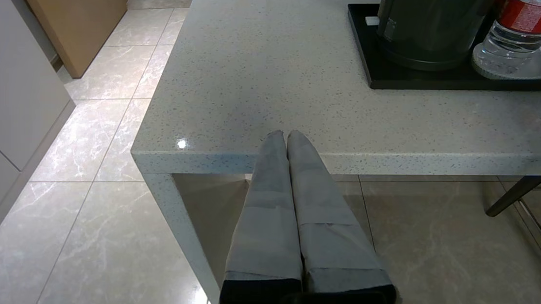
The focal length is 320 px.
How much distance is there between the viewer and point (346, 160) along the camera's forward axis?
1.321 ft

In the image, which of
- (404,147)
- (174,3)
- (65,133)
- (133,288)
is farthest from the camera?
(174,3)

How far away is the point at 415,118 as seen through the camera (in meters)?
0.43

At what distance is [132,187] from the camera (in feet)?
4.97

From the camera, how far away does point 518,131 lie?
41.3 cm

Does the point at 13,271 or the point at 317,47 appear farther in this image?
the point at 13,271

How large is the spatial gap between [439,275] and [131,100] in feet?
6.27

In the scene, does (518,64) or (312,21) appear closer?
(518,64)

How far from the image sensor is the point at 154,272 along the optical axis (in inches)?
48.41

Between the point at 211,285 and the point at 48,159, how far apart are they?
143.7 cm

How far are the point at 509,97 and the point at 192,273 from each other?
3.764ft

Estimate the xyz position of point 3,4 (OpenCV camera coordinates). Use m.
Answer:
(-1.284, -0.713, 1.474)

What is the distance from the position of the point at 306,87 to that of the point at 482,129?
0.24 meters

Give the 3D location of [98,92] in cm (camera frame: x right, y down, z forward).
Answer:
(-116.3, -39.9, 208.3)

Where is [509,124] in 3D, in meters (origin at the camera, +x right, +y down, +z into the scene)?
(0.309, -0.035, 0.420)

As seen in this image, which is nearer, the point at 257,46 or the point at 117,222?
the point at 257,46

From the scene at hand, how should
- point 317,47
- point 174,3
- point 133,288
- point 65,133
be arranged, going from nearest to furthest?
point 317,47, point 133,288, point 65,133, point 174,3

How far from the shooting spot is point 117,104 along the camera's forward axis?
1.99 m

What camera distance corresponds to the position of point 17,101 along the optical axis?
5.062 ft

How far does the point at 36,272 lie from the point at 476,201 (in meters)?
1.88

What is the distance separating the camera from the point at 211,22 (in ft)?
2.03

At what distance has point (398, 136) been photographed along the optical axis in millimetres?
411

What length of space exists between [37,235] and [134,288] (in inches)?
22.38
